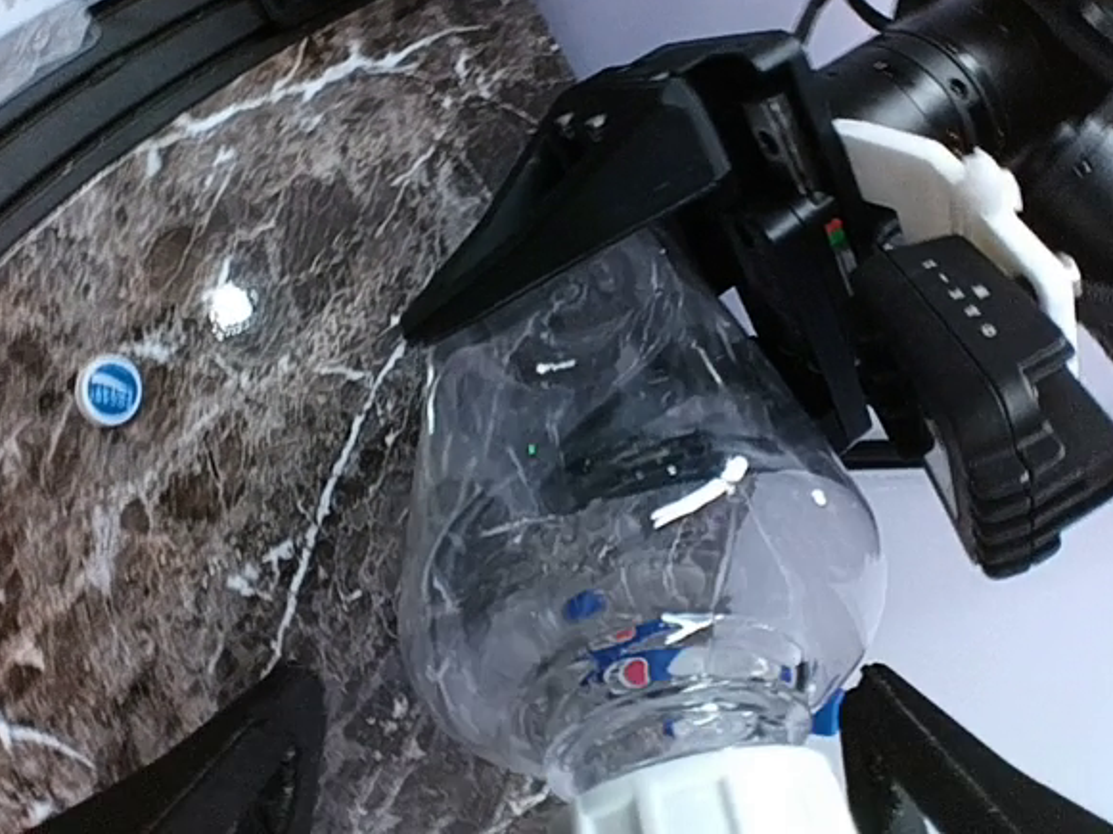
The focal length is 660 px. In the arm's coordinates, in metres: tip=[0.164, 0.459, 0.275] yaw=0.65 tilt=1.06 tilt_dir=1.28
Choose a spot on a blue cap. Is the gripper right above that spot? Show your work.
Blue cap: at (110, 382)
Going straight down, the gripper lands at: (121, 523)
Gap right in the picture: about -0.008 m
Gap up in the picture: about 0.064 m
Picture right, in the arm's axes = (cos(yaw), sin(yaw)) = (cos(0.65), sin(0.65)) = (0.796, 0.605)
Picture up, in the arm's axes = (-sin(yaw), cos(yaw)) = (-0.605, 0.796)
Move = gap right * picture right + gap up * picture up = -0.008 * (0.796, 0.605) + 0.064 * (-0.605, 0.796) = (-0.045, 0.046) m
New position = tip + move = (0.164, 0.459) + (-0.045, 0.046) = (0.119, 0.505) m
Distance to move = sqrt((-0.045)^2 + 0.046^2) = 0.064 m
Lined up (within 0.02 m)? 0.064 >= 0.02, so no
